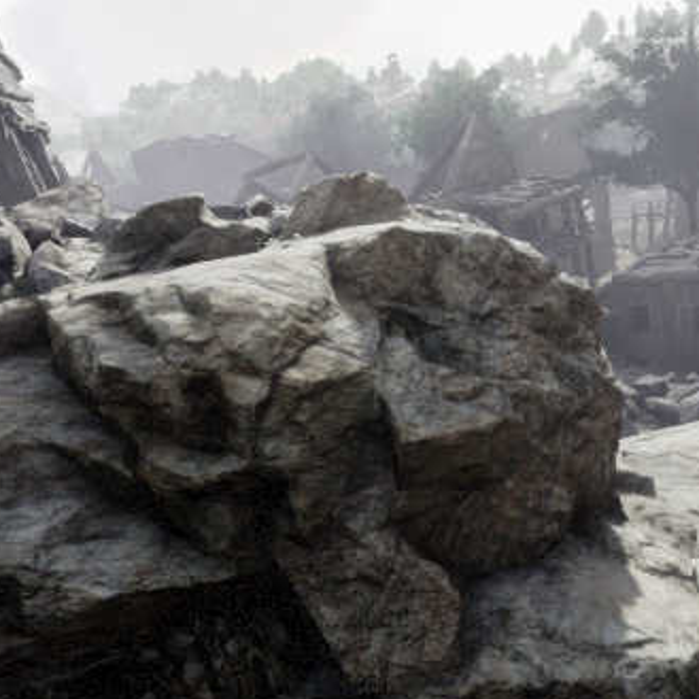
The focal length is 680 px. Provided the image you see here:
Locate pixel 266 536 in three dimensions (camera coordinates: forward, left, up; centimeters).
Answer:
(550, 65, -153)

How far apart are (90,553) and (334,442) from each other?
2008 mm

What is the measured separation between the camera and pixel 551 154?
49.9 meters

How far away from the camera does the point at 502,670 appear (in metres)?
5.04

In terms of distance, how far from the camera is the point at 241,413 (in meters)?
5.12

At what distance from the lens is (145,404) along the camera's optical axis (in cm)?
539

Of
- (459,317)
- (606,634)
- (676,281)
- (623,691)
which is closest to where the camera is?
(623,691)

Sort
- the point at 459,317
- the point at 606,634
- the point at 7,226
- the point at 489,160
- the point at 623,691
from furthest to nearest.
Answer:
the point at 489,160
the point at 7,226
the point at 459,317
the point at 606,634
the point at 623,691

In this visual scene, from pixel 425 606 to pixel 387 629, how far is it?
37 centimetres

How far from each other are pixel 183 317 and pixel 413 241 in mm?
2429

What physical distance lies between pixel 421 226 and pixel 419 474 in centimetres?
261

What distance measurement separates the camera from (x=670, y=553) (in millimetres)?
8317

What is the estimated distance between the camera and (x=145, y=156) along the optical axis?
249 feet

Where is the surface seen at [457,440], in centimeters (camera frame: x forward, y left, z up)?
(578, -95, -80)

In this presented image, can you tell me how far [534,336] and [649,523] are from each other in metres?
4.40

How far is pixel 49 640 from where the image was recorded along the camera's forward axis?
17.0 feet

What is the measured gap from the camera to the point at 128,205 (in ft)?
231

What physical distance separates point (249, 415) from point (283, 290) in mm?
1280

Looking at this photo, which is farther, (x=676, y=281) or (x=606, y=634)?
(x=676, y=281)

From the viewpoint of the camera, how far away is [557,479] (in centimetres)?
694

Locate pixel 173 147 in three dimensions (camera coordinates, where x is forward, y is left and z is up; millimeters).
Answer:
(71584, 15585, 17944)

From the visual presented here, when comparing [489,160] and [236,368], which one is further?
[489,160]

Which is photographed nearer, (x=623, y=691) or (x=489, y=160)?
(x=623, y=691)
